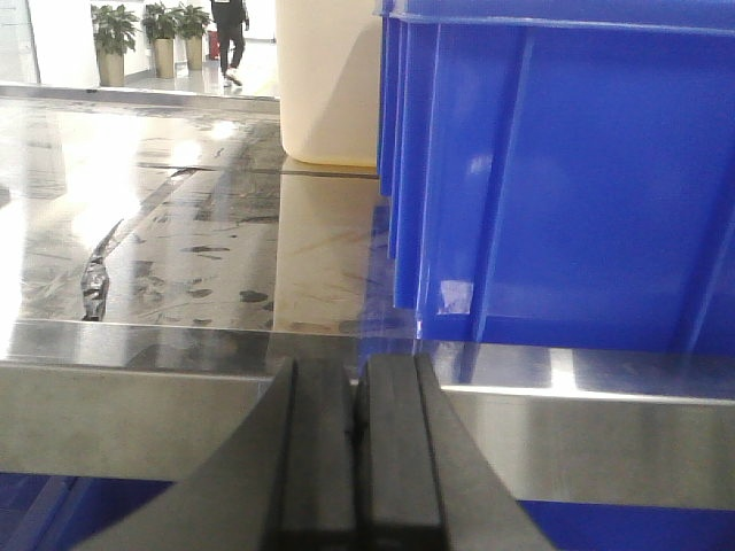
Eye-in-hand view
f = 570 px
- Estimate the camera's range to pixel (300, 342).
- 0.251 metres
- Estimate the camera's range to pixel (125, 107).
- 0.905 metres
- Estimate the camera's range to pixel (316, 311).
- 0.314 metres
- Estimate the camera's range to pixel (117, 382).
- 0.232 metres
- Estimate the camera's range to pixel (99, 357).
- 0.240 metres
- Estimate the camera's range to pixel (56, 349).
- 0.245 metres
